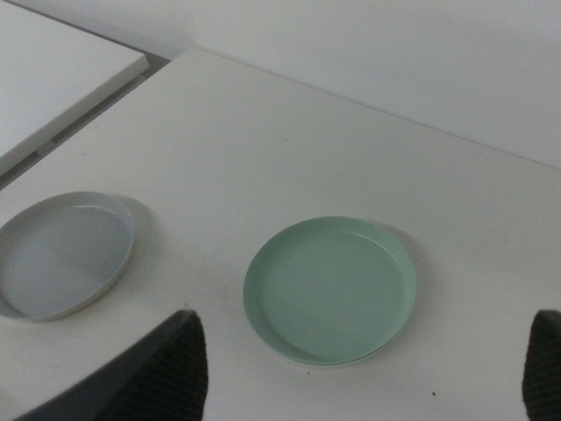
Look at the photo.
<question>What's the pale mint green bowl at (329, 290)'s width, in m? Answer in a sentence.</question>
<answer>Measured across, the pale mint green bowl at (329, 290) comes to 0.185 meters.</answer>
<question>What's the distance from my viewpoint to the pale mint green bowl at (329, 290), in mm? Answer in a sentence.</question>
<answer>The depth of the pale mint green bowl at (329, 290) is 578 millimeters.</answer>
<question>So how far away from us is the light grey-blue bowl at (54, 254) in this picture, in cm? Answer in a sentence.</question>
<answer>The camera sees the light grey-blue bowl at (54, 254) at a depth of 64.4 centimeters.</answer>
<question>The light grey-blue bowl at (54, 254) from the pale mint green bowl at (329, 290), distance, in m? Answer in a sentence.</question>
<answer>The direct distance between the light grey-blue bowl at (54, 254) and the pale mint green bowl at (329, 290) works out to 0.342 meters.</answer>
